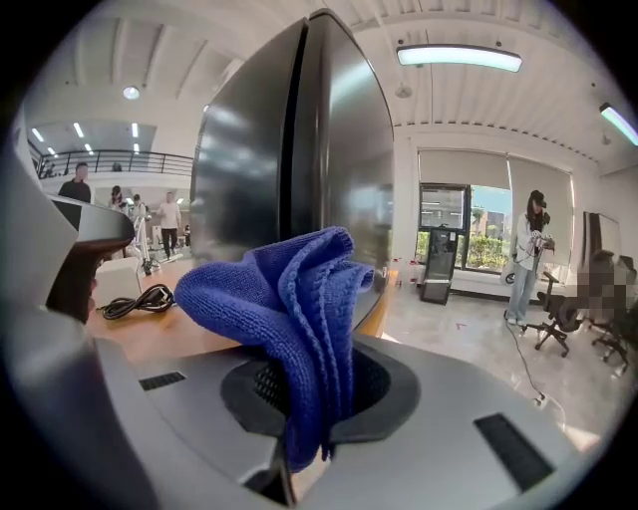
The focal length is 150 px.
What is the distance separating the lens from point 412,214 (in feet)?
8.05

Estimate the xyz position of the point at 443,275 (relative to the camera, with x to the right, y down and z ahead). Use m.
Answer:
(1.819, 0.276, 1.950)

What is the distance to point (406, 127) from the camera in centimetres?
207.4

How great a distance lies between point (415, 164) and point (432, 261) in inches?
69.53

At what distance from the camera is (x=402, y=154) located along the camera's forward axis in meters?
2.30

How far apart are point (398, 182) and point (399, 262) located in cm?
148.0

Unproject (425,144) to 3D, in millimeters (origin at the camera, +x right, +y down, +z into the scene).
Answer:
(1845, -2052, 2065)

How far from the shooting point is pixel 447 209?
7.588 ft

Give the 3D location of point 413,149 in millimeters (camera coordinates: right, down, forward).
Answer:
(1639, -1975, 2188)

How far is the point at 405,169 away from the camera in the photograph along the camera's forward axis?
2.35 m

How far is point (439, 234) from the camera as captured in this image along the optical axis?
1897mm

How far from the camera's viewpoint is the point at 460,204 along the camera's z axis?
2161 millimetres

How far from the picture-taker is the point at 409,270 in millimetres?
2565

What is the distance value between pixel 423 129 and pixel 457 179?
1.11 m

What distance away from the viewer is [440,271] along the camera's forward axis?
77.34 inches
